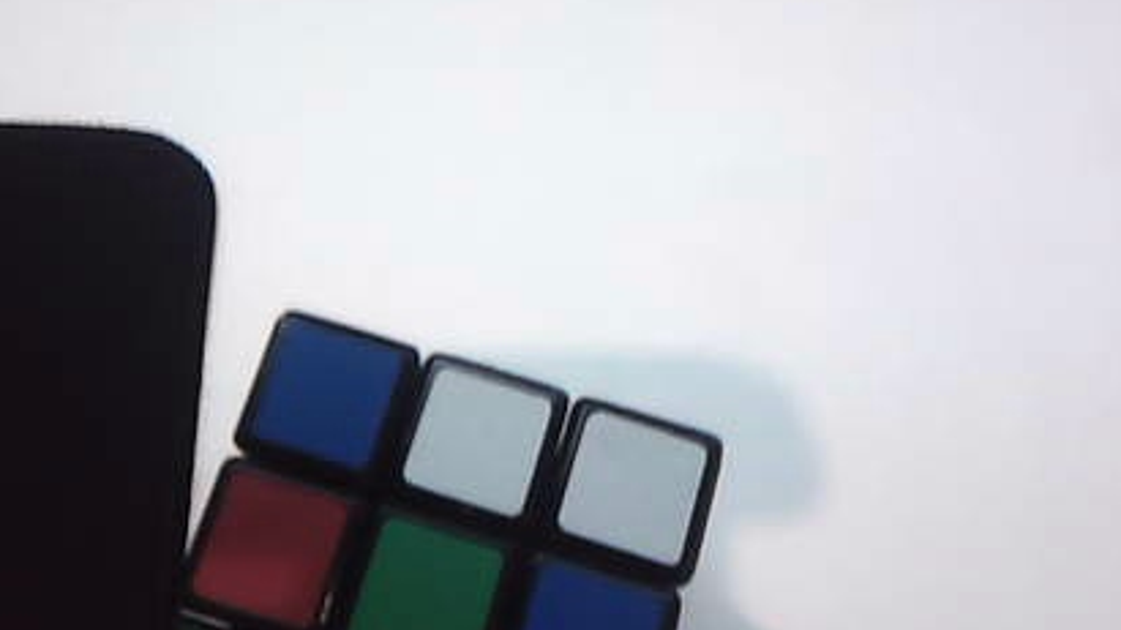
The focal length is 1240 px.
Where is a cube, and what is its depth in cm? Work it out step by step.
Position in the image: (636, 473)
Opposite edges: (615, 563), (652, 418)
Apparent size = sqrt((652 - 615)^2 + (563 - 418)^2) = 150 px
Physical size ≈ 1.8 cm
Distance from the camera = focal length * physical size / apparent size = 1240 * 1.8 / 150 = 14.9 cm
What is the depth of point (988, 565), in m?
0.201
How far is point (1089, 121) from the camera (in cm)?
22.4
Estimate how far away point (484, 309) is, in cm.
21.3
